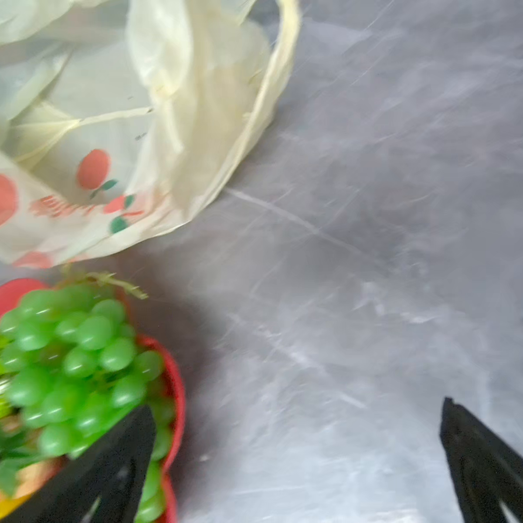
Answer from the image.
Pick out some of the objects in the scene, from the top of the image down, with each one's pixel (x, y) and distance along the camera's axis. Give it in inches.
- green fruit: [42, 305], 7.3 in
- green fruit: [113, 309], 7.7 in
- green fruit: [96, 332], 7.0 in
- green fruit: [32, 334], 7.0 in
- green fruit: [120, 353], 7.2 in
- green fruit: [79, 362], 7.0 in
- green fruit: [149, 364], 7.6 in
- green fruit: [30, 386], 6.8 in
- green fruit: [32, 416], 6.8 in
- green fruit: [58, 439], 6.7 in

